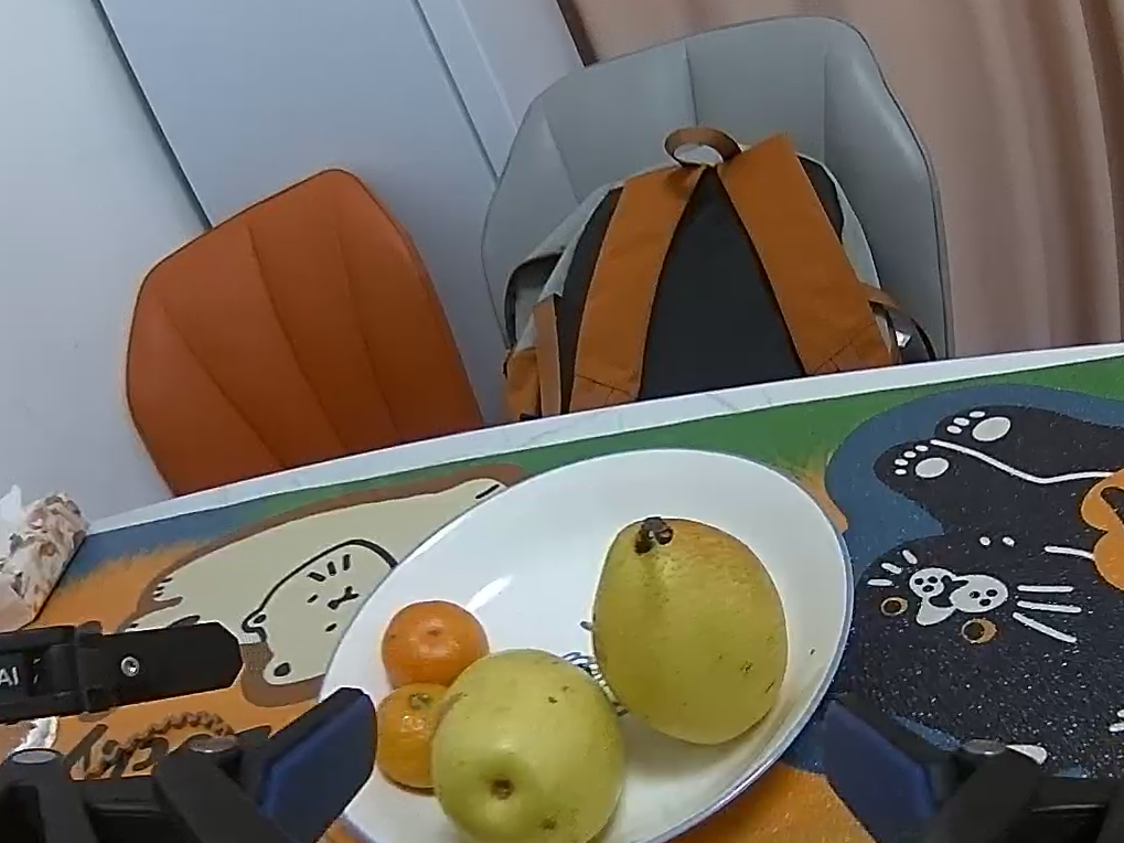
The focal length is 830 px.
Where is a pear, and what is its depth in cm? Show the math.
Location: (685, 620)
Edge pixels: (689, 520), (689, 742)
Span in pixels = 742 - 520 = 222 px
Real span ≈ 6.6 cm
Distance from the camera = focal length * real span / span in pixels = 830 * 6.6 / 222 = 24.7 cm
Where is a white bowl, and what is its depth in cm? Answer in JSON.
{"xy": [520, 559], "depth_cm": 36.6}
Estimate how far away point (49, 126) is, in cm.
89.9
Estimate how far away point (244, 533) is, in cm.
55.3
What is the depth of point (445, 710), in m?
0.238
